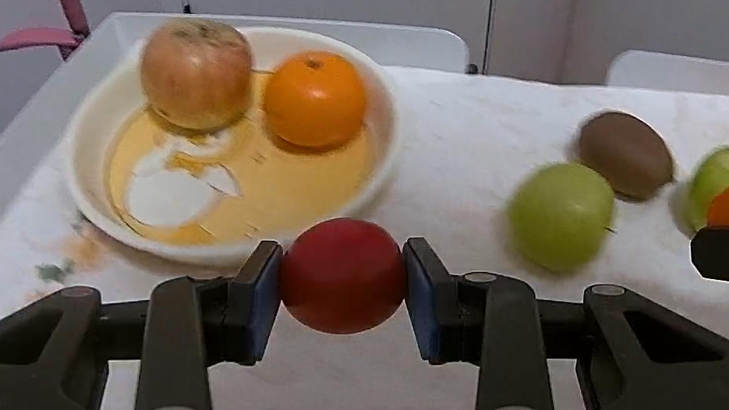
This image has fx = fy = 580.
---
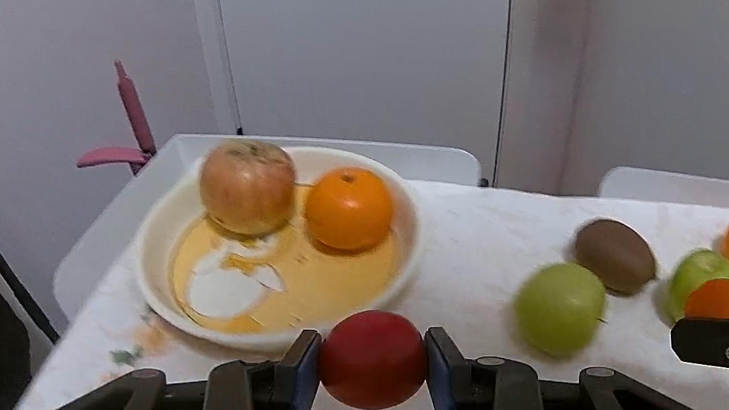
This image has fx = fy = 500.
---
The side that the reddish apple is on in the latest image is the left.
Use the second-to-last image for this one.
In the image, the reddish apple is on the left.
